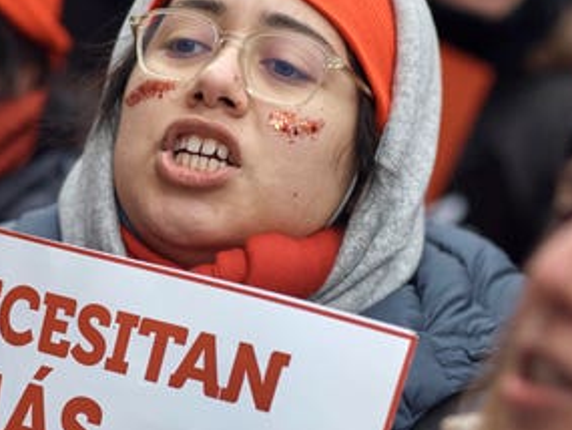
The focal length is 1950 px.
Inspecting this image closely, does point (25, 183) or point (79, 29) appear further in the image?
point (79, 29)

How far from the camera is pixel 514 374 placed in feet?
6.11

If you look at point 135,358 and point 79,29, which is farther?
point 79,29

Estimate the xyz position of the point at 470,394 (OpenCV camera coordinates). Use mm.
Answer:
(223, 218, 2391)

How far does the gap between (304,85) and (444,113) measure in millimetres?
1350

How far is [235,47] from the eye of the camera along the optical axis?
255cm

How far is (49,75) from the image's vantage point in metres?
3.73

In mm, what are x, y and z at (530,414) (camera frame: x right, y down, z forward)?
(225, 183, 1816)

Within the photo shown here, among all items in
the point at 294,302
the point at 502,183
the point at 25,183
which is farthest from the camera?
the point at 502,183

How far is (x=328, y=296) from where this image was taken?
2.49m

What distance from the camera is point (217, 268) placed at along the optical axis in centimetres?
242

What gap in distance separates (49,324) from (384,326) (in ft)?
1.42

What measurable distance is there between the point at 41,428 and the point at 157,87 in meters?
0.49

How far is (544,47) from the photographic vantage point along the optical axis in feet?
14.5

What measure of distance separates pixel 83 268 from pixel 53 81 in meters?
1.33

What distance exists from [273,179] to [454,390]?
1.17 ft

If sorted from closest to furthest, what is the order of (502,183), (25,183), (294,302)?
(294,302), (25,183), (502,183)

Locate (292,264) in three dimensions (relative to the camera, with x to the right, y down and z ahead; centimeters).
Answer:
(1, 6, 243)

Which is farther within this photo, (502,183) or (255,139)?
(502,183)

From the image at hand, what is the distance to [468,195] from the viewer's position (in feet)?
13.5

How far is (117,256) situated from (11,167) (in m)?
0.88

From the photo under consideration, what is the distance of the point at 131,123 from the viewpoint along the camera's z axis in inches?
102

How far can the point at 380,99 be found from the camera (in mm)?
2590
